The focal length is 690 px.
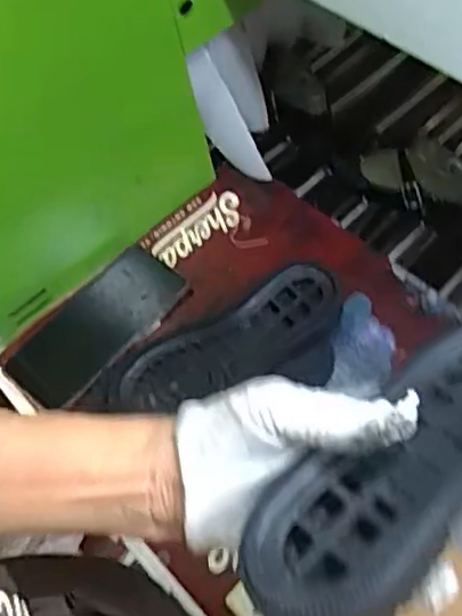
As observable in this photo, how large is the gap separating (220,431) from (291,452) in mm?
33

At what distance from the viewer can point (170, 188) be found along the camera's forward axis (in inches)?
27.78

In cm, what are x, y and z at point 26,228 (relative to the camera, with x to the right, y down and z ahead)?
(-20.9, -8.4, 72.7)

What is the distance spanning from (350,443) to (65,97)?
0.490 m

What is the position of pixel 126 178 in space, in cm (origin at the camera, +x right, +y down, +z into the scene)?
(-10.5, -13.2, 69.7)

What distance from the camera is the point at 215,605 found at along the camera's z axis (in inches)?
20.49

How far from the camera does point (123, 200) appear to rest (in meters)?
0.711

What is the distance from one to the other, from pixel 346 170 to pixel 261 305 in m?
0.280

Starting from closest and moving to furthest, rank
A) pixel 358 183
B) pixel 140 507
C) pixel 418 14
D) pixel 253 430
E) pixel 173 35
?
pixel 253 430 < pixel 140 507 < pixel 418 14 < pixel 173 35 < pixel 358 183

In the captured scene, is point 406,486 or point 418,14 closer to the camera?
point 406,486

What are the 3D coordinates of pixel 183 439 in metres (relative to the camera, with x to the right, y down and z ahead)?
(-0.021, 0.059, 0.322)

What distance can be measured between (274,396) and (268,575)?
0.070m

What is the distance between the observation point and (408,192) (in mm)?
672

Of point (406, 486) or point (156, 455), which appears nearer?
point (406, 486)

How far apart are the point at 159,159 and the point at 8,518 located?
42.4 centimetres

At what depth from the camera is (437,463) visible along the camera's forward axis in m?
0.281

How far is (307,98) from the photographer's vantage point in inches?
29.43

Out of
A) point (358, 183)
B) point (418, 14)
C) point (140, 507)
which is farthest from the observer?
point (358, 183)

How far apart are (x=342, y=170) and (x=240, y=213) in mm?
166

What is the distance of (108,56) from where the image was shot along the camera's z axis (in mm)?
603

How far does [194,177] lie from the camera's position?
69.9cm

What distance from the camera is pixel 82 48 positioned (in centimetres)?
60.0

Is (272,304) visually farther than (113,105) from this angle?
No
